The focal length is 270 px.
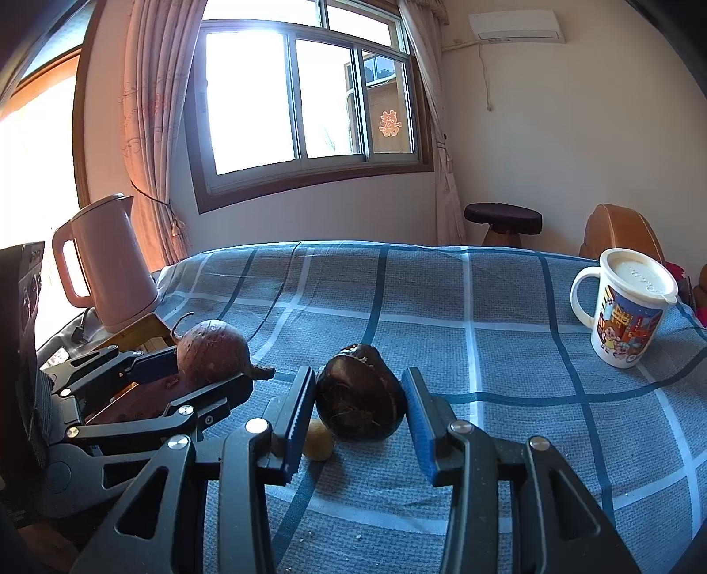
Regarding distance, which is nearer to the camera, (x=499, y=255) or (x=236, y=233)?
(x=499, y=255)

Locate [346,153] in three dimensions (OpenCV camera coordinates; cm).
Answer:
(-6.6, -97.7, 157.1)

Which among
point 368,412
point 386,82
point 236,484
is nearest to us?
point 236,484

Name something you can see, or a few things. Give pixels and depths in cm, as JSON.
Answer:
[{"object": "dark fruit", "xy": [360, 399], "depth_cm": 10.3}]

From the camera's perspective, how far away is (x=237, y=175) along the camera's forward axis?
1107mm

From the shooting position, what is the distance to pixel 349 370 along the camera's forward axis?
10.9cm

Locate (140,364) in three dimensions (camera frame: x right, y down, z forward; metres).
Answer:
(-0.134, 0.037, 0.126)

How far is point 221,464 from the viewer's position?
0.058 meters

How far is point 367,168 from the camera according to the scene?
1581 millimetres

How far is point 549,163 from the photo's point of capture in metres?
1.526

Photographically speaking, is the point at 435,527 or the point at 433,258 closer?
the point at 435,527

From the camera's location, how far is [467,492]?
0.162ft

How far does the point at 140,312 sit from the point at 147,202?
715mm

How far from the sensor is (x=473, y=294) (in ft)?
0.942

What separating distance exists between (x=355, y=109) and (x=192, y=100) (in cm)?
109.0

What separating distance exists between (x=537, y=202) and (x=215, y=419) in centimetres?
243.9

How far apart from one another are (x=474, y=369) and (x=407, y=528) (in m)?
0.145

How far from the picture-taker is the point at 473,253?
30.8 cm
